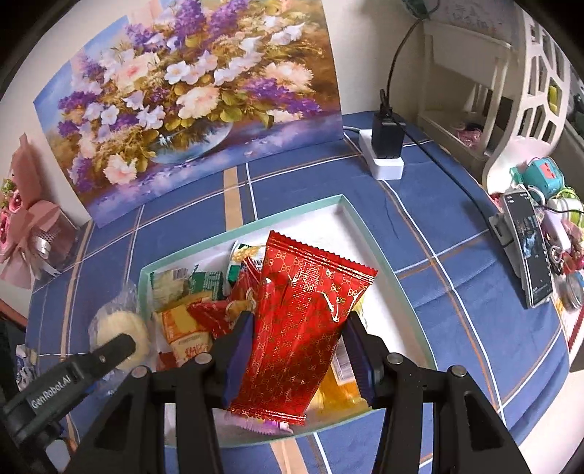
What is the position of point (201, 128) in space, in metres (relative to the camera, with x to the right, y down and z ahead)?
(-0.163, -0.222, 0.320)

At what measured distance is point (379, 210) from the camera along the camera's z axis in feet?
0.948

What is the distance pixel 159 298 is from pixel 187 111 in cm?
30.3

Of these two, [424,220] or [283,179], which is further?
[283,179]

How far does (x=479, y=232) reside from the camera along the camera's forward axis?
24.6cm

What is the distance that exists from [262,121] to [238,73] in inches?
4.00

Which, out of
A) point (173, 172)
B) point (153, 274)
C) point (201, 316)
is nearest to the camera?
point (201, 316)

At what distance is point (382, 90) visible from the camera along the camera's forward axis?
0.213 metres

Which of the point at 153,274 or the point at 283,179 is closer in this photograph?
the point at 153,274

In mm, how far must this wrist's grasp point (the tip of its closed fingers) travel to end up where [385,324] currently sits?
127

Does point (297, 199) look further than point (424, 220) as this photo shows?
Yes

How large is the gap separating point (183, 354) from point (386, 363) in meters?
0.159

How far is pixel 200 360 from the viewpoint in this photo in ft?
0.233

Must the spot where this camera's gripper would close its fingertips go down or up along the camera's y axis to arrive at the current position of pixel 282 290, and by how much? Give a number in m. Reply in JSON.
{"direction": "up", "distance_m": 0.021}

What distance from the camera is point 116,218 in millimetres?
387

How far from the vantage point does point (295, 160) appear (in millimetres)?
370

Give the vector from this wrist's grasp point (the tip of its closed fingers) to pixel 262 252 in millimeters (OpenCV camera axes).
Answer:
(-37, -40, 114)

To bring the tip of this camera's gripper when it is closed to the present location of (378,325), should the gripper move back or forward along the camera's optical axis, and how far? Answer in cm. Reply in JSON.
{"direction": "forward", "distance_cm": 8.2}

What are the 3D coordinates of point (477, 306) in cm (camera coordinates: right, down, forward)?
(21.6, 6.0, 19.8)

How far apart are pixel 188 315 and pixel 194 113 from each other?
0.327 meters

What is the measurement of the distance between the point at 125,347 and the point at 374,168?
1.240ft

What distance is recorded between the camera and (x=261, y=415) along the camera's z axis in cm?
11.2

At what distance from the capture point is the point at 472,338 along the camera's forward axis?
0.595ft

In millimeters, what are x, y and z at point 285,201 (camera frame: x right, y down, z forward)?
(-15, -80, 319)

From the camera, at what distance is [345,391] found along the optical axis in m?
0.153

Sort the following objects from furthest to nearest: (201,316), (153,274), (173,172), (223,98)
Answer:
(173,172), (223,98), (153,274), (201,316)

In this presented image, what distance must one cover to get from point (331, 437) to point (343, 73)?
24.37 inches
